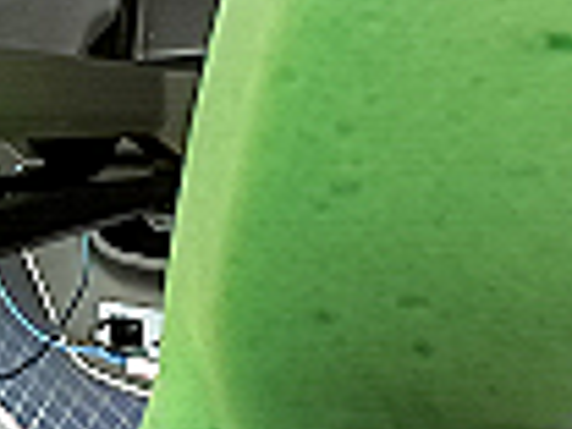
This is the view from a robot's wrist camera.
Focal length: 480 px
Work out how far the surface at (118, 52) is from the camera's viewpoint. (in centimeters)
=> About 44 cm.
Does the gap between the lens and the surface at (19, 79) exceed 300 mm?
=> No.
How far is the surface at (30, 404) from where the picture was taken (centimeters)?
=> Estimated at 97 cm.
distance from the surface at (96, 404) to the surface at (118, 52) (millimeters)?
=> Roughly 738 mm.
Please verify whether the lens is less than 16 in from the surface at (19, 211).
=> Yes.
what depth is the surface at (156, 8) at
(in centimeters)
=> About 46 cm from the camera.
